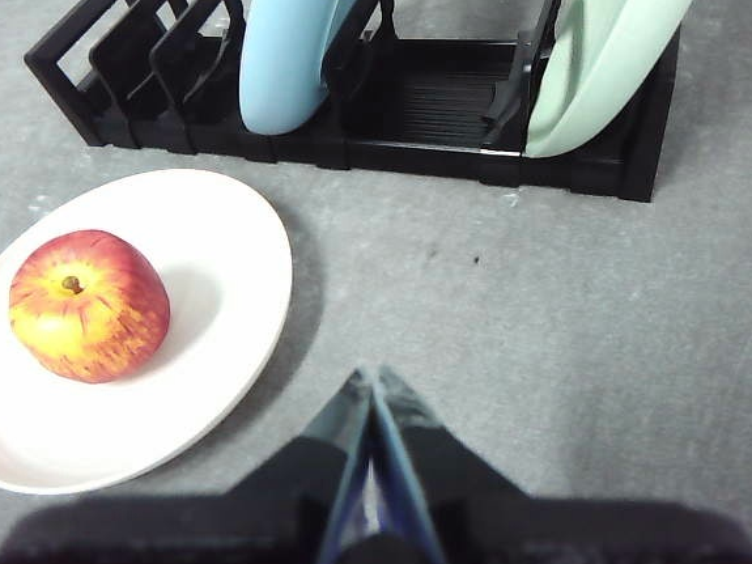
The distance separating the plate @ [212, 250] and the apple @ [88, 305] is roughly 0.10 m.
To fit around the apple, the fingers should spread 0.08 m.
